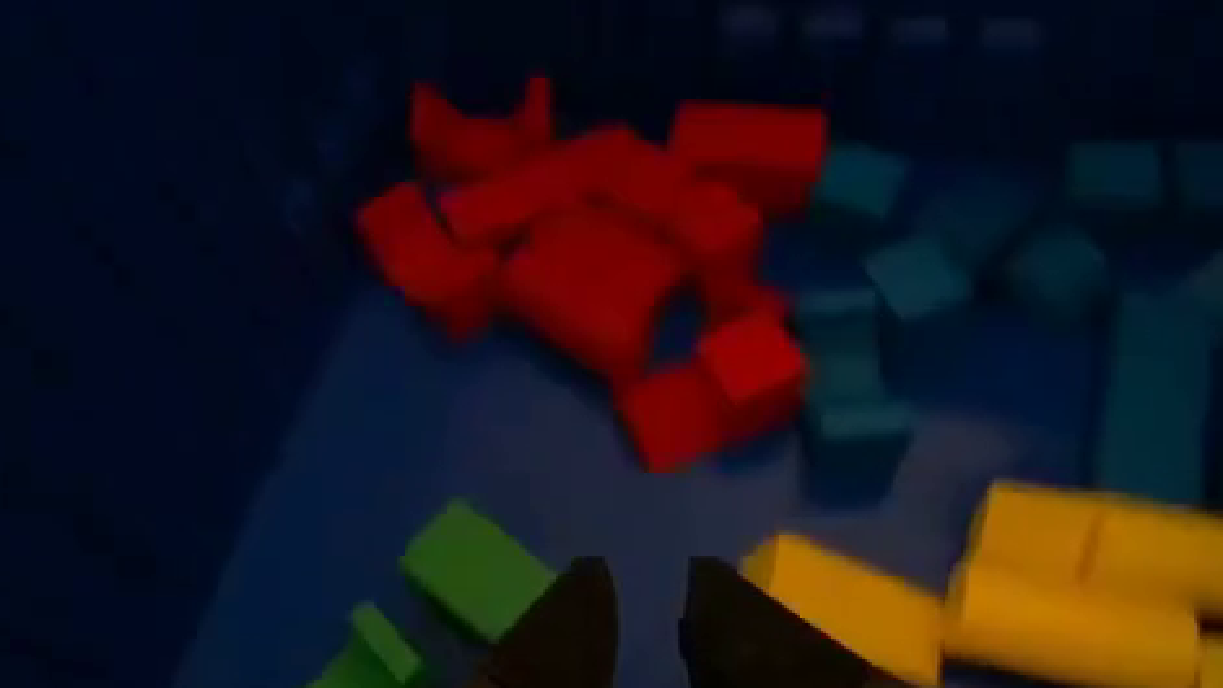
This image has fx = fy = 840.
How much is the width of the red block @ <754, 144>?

Roughly 3.9 cm

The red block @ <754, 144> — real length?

Roughly 5.9 cm

